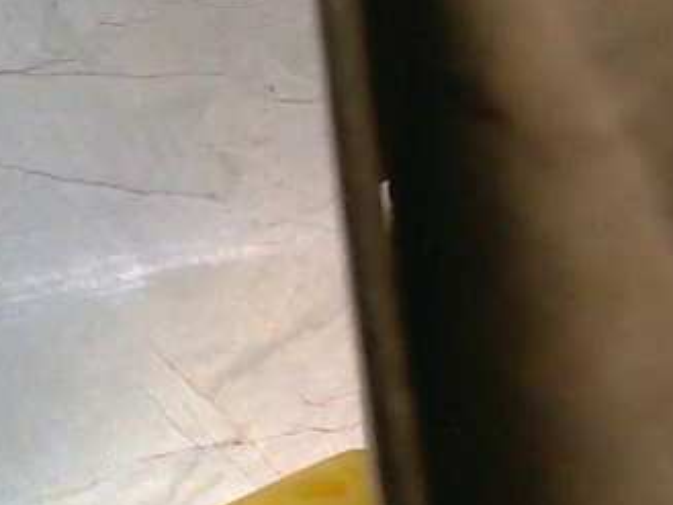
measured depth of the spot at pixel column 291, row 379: 8 inches.
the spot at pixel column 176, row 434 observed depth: 8 inches.
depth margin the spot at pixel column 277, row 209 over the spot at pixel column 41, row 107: 1 inch.
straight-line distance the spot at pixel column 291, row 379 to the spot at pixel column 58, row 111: 3 inches.
